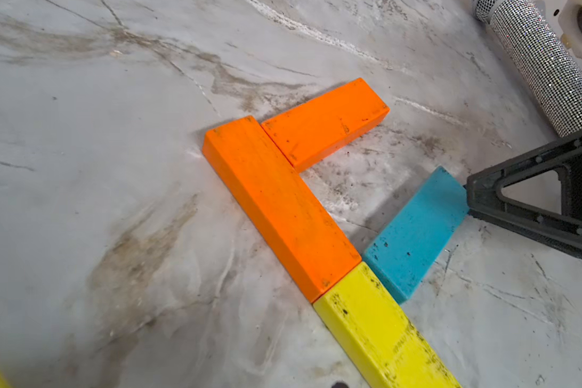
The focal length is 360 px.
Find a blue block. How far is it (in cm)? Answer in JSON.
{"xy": [405, 249], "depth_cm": 18.0}
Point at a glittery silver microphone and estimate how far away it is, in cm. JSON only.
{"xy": [572, 104], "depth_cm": 30.9}
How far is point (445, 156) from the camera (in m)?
0.255
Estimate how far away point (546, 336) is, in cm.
20.8
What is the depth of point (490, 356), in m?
0.186
